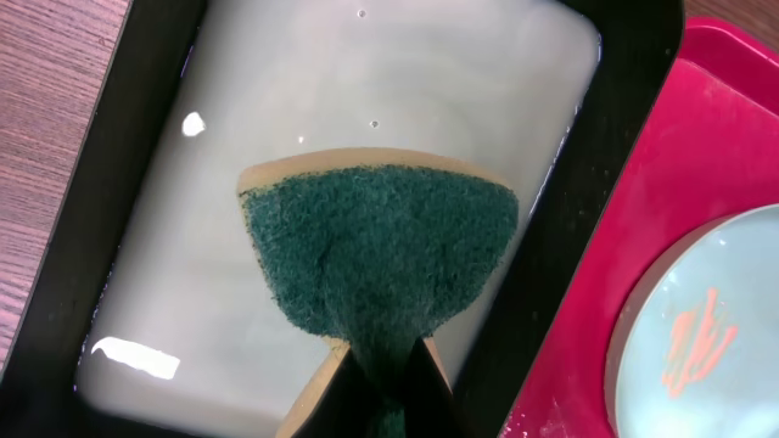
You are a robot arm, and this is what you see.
Prompt: I need to center on the red tray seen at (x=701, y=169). Shift left or right?
1. right 2. left
Response: 1.

Prompt: Gripper needs to face the green sponge. What's the shift across and up/down?
1. 0.0 inches left / 1.3 inches up 2. 0.0 inches left / 1.3 inches down
Response: 1.

Prompt: Looking down the gripper's axis, how far ahead of the tips is the green sponge?
Response: 0.3 inches.

